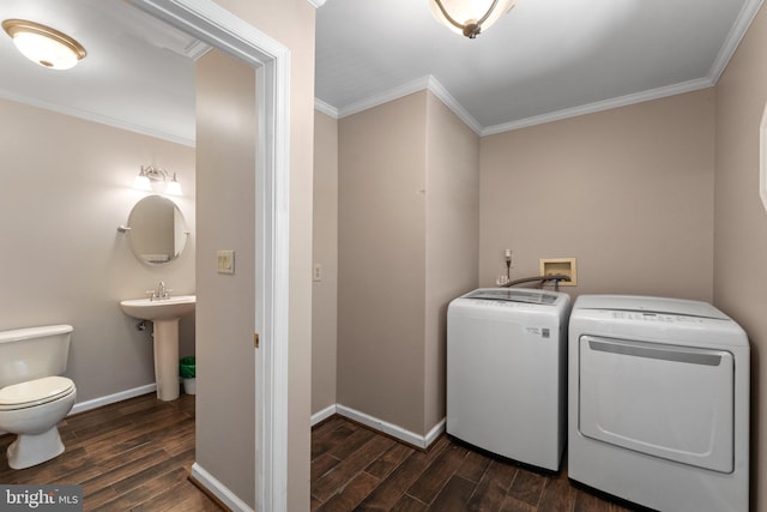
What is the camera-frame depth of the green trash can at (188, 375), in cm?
276.6
